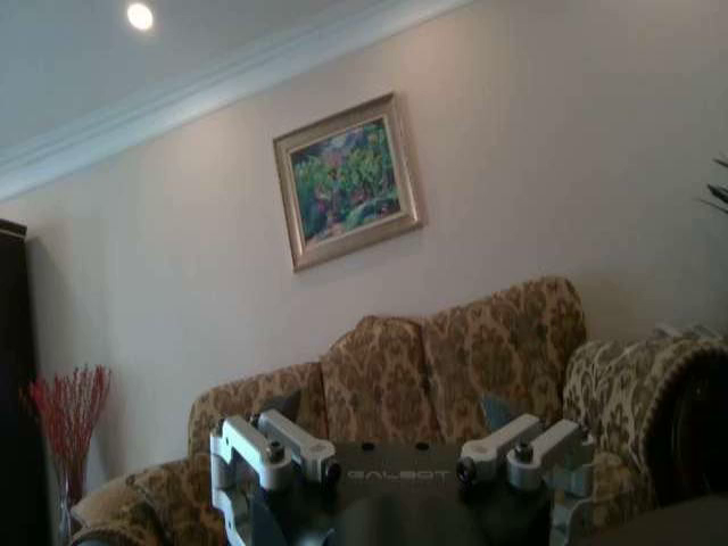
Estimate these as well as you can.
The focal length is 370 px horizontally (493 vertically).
**Question:** nearer the camera? point [84, 215] or point [122, 505]
Return JSON.
**Answer:** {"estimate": "point [122, 505]"}

**Question:** Guess how far point [585, 79] is from the lens. [centimetres] Return JSON.
**Answer:** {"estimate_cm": 210}

**Question:** Which sits in front relative to the camera, point [520, 306] or point [98, 480]? Return JSON.
**Answer:** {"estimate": "point [520, 306]"}

